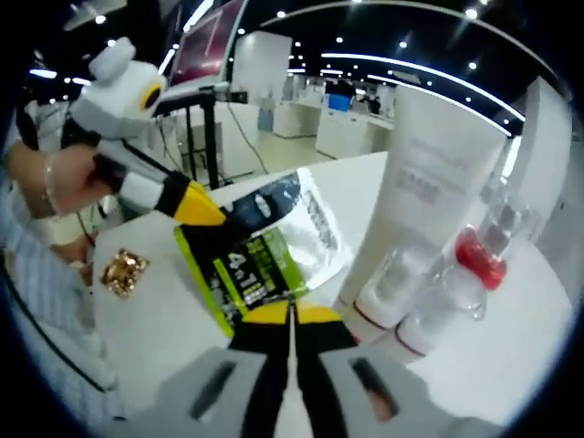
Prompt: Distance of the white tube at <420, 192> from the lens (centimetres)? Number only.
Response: 7.5

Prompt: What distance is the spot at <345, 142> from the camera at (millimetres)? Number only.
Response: 2300

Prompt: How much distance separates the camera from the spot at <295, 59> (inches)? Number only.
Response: 137.7

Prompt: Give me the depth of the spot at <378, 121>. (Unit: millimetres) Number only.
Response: 2047

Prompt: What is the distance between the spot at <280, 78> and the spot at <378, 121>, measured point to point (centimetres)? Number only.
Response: 233.1

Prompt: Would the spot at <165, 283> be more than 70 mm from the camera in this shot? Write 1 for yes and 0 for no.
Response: 1

